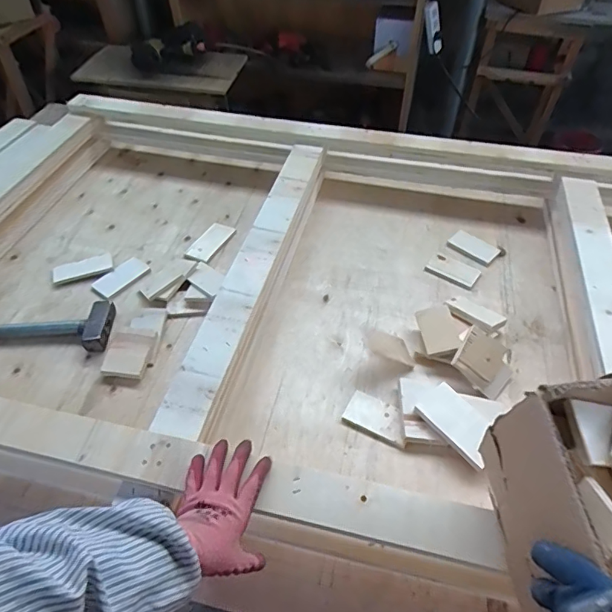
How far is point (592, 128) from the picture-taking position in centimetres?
237.2

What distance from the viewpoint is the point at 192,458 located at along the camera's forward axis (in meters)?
0.589

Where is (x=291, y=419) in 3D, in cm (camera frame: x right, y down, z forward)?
(-2.4, 18.6, 77.7)

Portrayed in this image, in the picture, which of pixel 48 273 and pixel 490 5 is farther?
pixel 490 5

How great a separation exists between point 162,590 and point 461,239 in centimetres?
90.0

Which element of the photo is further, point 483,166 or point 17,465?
point 483,166

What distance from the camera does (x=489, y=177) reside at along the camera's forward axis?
1.167 m

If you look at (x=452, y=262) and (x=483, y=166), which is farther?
(x=483, y=166)

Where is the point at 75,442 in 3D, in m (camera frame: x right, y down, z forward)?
(-0.301, 0.179, 0.621)

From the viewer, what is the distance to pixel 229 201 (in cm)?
124.1

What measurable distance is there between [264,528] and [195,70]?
2.348m

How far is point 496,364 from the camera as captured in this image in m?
0.805

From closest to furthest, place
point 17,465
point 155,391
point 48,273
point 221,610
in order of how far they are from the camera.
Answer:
point 221,610, point 17,465, point 155,391, point 48,273

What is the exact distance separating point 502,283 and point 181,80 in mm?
2018

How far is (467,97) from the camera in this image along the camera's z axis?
2.307 metres

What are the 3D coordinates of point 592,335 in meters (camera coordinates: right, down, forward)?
(0.471, 0.048, 0.781)

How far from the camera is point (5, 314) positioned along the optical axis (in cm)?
103.3

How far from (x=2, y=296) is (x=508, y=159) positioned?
121.3 centimetres

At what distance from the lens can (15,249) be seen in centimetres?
120.1

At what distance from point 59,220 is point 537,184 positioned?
48.66 inches

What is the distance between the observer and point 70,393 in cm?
85.3

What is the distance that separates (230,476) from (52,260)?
867 mm

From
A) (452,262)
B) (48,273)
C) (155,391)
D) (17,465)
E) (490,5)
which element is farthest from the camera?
(490,5)
